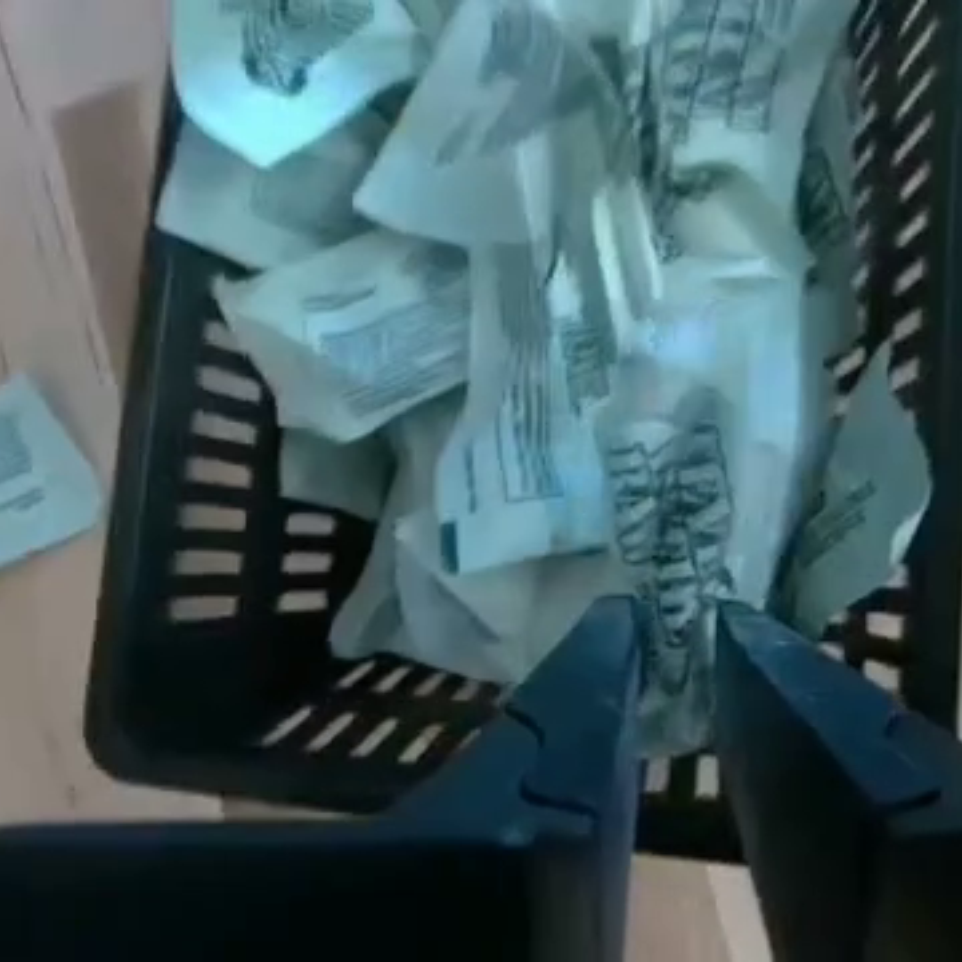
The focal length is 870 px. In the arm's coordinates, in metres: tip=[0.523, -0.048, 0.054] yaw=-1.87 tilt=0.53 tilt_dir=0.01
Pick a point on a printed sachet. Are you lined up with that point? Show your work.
Printed sachet: at (674, 621)
Spot straight below the gripper: (683, 631)
Gap right in the image ~ 0.000 m
Gap up in the image ~ 0.001 m
Image right, in the arm's axes = (cos(yaw), sin(yaw)) = (cos(-1.87), sin(-1.87)) = (-0.295, -0.956)
Image up, in the arm's axes = (-sin(yaw), cos(yaw)) = (0.956, -0.295)
Move = gap right * image right + gap up * image up = 0.000 * (-0.295, -0.956) + 0.001 * (0.956, -0.295) = (0.001, 0.000) m
Goal = tip + move = (0.523, -0.048) + (0.001, 0.000) = (0.524, -0.048) m
Distance to move = sqrt(0.001**2 + 0.000**2) = 0.001 m
Lined up (within 0.02 m)? 0.001 < 0.02, so yes
